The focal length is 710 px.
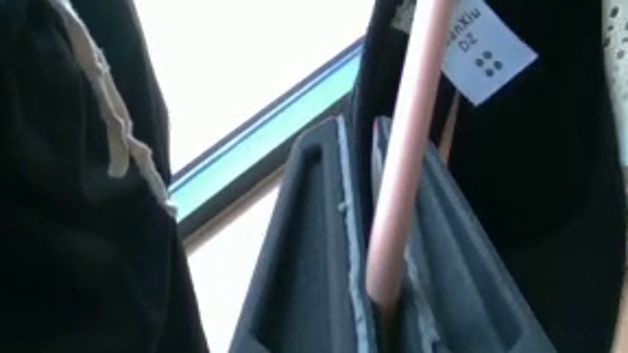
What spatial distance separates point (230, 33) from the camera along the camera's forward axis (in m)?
1.25

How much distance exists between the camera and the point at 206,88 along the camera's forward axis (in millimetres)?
1301

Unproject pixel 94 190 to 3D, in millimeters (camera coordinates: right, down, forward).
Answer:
(-106, 6, 341)

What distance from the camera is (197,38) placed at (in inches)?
47.74

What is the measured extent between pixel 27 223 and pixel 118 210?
2.91 inches

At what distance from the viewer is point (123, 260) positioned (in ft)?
1.23

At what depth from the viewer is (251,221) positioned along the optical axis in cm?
136.0

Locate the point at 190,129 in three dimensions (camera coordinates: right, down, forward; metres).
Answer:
(-0.233, -0.091, 1.331)

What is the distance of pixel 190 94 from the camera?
128.0 centimetres

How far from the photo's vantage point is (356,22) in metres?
1.46

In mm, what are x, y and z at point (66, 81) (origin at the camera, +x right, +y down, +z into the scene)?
(-108, -42, 307)

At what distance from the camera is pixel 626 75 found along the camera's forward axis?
1.26 m

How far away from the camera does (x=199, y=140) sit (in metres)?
1.36
